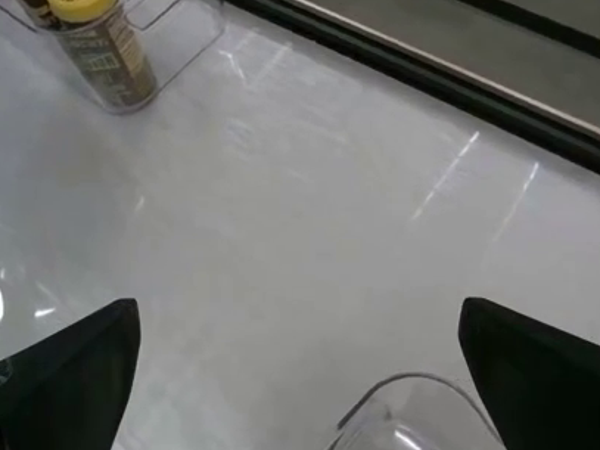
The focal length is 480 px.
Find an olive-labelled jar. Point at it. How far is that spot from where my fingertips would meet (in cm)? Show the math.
Where the fingertips would meet: at (312, 325), depth ~ 10.9 cm
Olive-labelled jar: at (96, 36), depth ~ 35.3 cm
Ahead = object depth - fingertip depth = 35.3 - 10.9 = 24.4 cm
Right of the fingertips ~ -13.7 cm
Down from the fingertips ~ -17.3 cm
Distance = sqrt(ahead**2 + right**2 + down**2) = sqrt(24.4**2 + (-13.7)**2 + (-17.3)**2) = 32.9 cm
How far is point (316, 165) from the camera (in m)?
0.390
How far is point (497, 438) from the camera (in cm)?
29.7
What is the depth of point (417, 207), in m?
0.366
